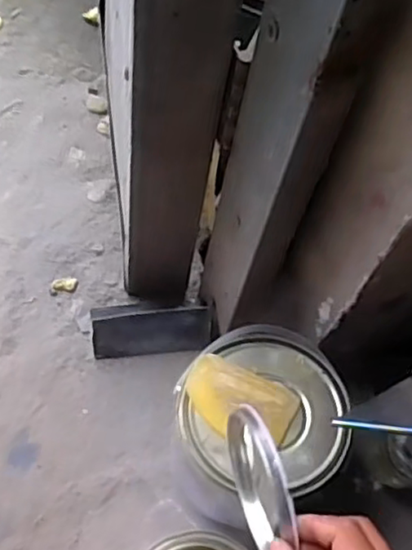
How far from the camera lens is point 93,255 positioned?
0.848 m

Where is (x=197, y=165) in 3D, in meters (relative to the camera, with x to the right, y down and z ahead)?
(-0.009, -0.100, 0.606)

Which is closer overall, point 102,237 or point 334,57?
point 334,57

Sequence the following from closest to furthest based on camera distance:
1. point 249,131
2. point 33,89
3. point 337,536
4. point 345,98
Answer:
1. point 337,536
2. point 345,98
3. point 249,131
4. point 33,89

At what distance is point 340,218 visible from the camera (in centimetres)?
55.3

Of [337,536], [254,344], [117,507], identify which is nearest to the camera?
[337,536]

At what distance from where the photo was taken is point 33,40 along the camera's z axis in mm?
1250

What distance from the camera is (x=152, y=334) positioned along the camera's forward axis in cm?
76.4

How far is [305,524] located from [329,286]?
269 mm

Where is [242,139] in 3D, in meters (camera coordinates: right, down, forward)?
(0.029, -0.112, 0.554)

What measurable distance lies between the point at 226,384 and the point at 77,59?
85.5 centimetres

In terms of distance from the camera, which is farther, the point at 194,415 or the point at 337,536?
the point at 194,415

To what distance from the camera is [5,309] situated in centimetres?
78.6

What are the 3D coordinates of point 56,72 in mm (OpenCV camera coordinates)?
(-269, -359, 1157)

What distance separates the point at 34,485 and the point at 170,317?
0.810 feet

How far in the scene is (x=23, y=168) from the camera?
97.9 centimetres

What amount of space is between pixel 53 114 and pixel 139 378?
1.724 feet

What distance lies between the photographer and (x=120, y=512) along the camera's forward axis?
67.7 centimetres

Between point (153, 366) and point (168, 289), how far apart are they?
3.78 inches

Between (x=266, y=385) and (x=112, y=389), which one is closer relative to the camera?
(x=266, y=385)

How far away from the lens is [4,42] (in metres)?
1.241

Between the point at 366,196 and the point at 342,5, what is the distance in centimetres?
17.6

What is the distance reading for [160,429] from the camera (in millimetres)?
734
